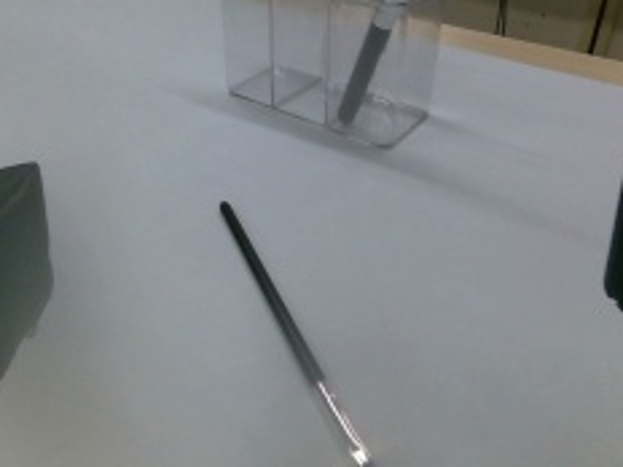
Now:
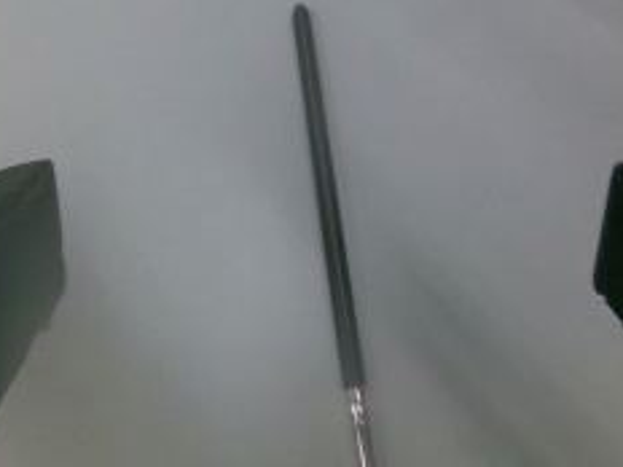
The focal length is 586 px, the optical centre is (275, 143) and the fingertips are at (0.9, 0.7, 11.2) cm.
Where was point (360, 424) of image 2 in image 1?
[332, 399]
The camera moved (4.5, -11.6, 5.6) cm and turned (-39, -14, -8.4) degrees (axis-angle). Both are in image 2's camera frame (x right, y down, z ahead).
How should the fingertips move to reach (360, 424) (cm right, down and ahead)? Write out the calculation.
In image 1: (332, 399)
Lens distortion: small
Without the rotation = (332, 399) rotated by (39, 14, 8.4) degrees = (472, 0)
Parallax in y = 0 - 424 = -424 px
Pixels from centre = 0 - 143 = -143 px
Depth = (focal length * move down - pixels from centre * move ahead) / parallax = (586 * (-11.6) - (-143) * 5.6) / (-424) = (-6797.6 - (-800.8)) / (-424) = -5996.8 / (-424) = 14.1 cm
Right of the camera = (x - centre x) * depth / focal length = (360 - 275) * 14.1 / 586 = 2.0 cm
Down from the camera = (y - centre y) * depth / focal length = (424 - 143) * 14.1 / 586 = 6.8 cm
Offset = (right, down, depth) - fingertips = (2.0, 6.8, 14.1) - (0.9, 0.7, 11.2) = (1.1, 6.1, 2.9) cm
Between the fingers? no
